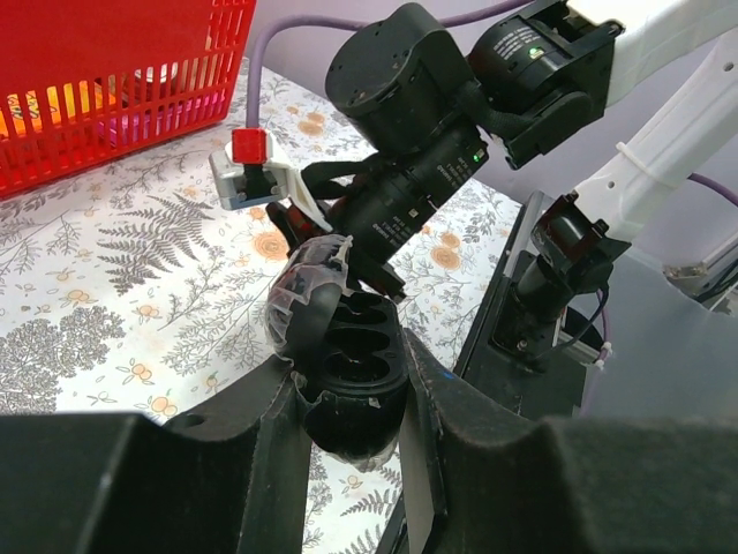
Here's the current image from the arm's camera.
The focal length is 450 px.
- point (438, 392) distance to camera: 9.0cm
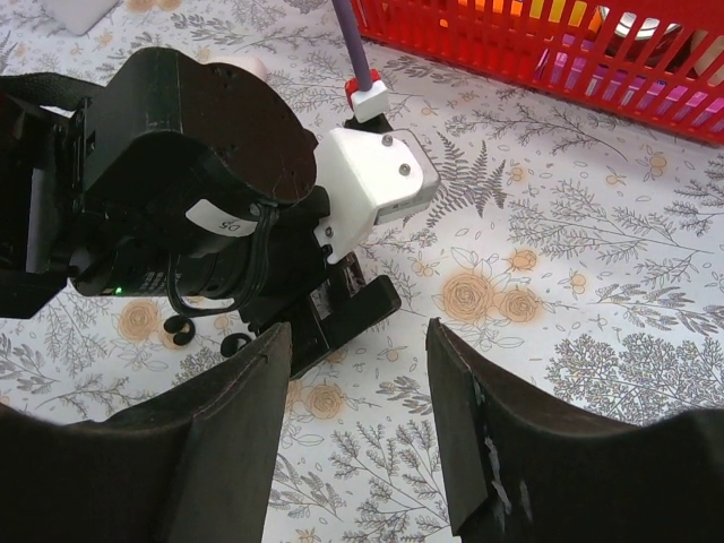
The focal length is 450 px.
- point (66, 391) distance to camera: 38.6cm
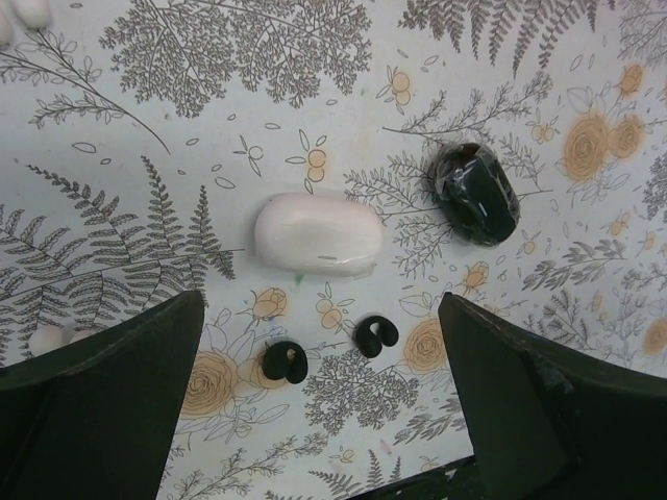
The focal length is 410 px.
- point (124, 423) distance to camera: 9.4cm
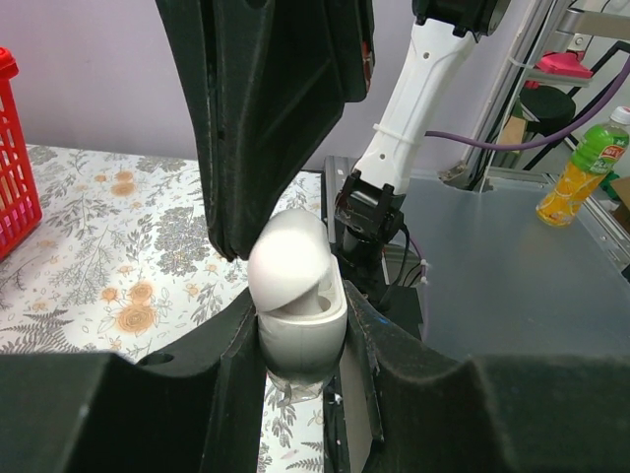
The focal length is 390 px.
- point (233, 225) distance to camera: 12.6cm
